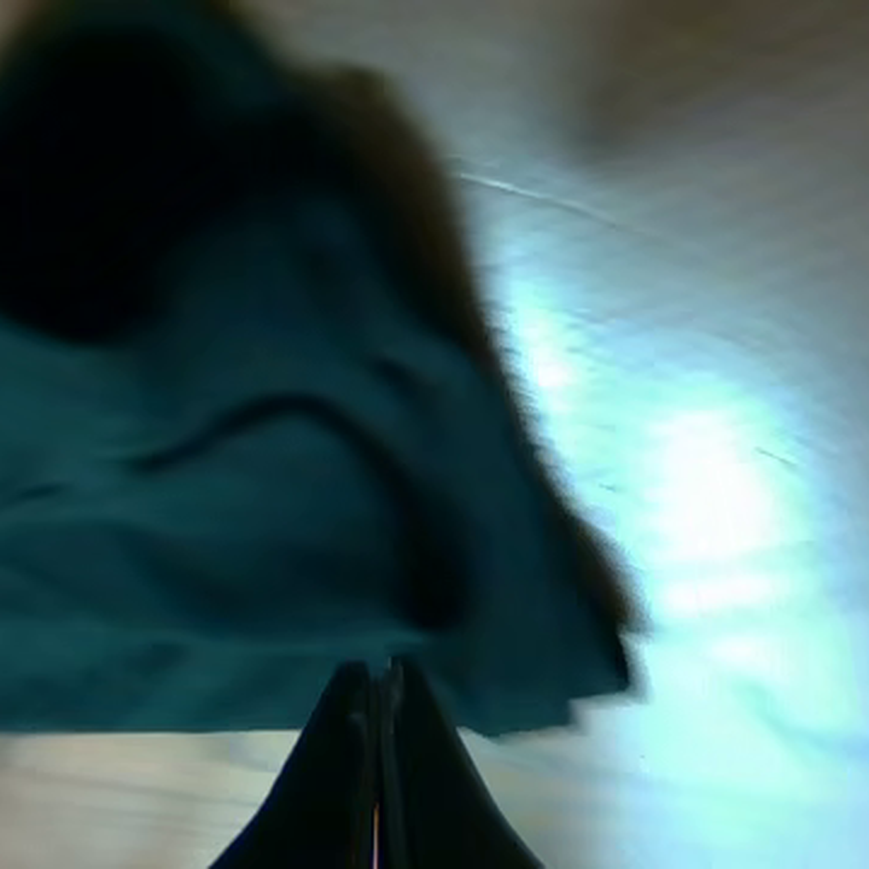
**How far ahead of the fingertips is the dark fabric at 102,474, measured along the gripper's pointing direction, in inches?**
3.7

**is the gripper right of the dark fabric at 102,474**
yes

